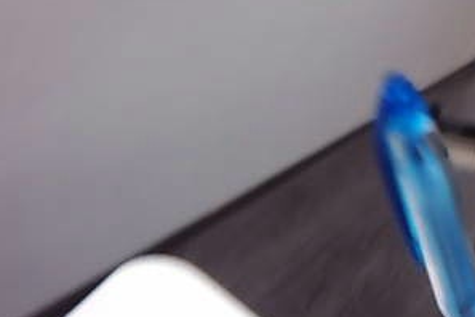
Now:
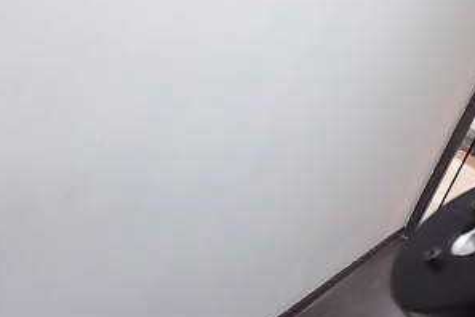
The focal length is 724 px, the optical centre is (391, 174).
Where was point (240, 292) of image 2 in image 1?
[315, 103]
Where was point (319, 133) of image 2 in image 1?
out of view
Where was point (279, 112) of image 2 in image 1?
out of view
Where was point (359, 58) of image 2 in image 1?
out of view
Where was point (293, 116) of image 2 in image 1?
out of view
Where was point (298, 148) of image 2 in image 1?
out of view
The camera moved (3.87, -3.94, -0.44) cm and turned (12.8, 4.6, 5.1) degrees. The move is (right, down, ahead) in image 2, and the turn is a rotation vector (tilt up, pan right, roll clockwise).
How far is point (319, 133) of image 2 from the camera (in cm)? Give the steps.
In image 1: out of view, so can't triangulate
Depth by eye ≈ 167.7 cm
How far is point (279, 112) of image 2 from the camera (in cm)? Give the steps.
In image 1: out of view, so can't triangulate
Depth by eye ≈ 143.4 cm
